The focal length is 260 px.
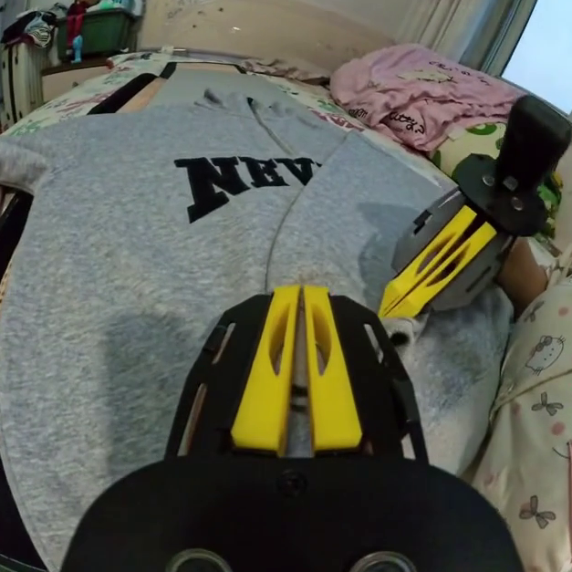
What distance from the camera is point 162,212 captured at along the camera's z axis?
0.331 metres

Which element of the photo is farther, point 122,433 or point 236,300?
point 236,300

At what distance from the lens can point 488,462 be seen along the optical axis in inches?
7.89

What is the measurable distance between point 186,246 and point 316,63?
3.155m

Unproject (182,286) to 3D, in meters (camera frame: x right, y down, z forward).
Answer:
(-0.113, 0.001, 0.271)

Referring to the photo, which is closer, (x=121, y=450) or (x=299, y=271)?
(x=121, y=450)

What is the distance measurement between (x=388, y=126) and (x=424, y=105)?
236 millimetres

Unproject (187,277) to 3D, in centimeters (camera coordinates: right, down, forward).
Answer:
(-11.1, -0.9, 28.0)

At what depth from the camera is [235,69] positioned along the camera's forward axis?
61.76 inches

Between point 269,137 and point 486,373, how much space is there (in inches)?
27.31

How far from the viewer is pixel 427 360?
0.273 metres

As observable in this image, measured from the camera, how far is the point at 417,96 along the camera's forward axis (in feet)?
3.397

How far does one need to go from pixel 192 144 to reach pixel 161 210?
242mm

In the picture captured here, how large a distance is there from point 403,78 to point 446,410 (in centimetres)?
177.4

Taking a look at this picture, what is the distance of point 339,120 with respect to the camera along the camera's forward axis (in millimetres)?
989

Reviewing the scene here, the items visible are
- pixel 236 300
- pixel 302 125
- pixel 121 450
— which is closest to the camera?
pixel 121 450

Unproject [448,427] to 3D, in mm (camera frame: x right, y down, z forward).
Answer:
(187, 166, 238)

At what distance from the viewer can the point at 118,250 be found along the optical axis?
273mm

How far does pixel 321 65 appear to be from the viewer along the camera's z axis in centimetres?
226.3

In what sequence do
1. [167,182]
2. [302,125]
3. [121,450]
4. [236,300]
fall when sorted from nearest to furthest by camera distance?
1. [121,450]
2. [236,300]
3. [167,182]
4. [302,125]

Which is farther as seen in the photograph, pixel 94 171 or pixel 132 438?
pixel 94 171

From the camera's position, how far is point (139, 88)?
0.772 m

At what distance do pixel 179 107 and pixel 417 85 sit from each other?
129.1 cm
